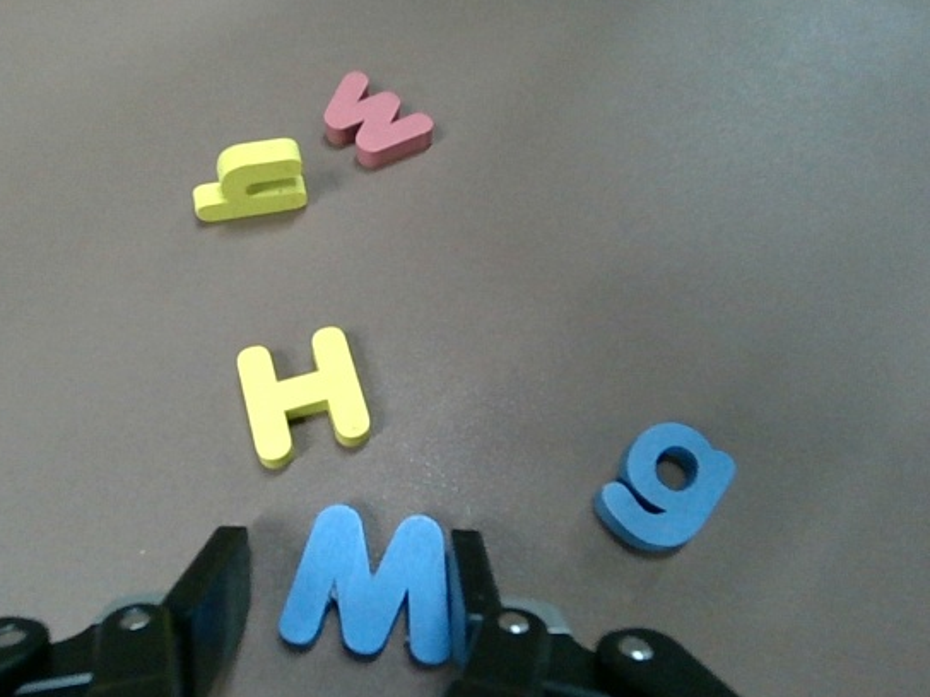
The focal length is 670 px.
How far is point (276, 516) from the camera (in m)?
0.16
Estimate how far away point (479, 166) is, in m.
0.21
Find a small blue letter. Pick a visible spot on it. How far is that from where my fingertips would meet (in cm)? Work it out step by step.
Where the fingertips would meet: pixel (346, 585), depth ~ 16.4 cm
Small blue letter: pixel (650, 515), depth ~ 15.9 cm
Ahead = object depth - fingertip depth = 15.9 - 16.4 = -0.5 cm
Right of the fingertips ~ 7.3 cm
Down from the fingertips ~ -1.9 cm
Total distance = sqrt(ahead**2 + right**2 + down**2) = sqrt((-0.5)**2 + 7.3**2 + (-1.9)**2) = 7.6 cm
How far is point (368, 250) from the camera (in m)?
0.20
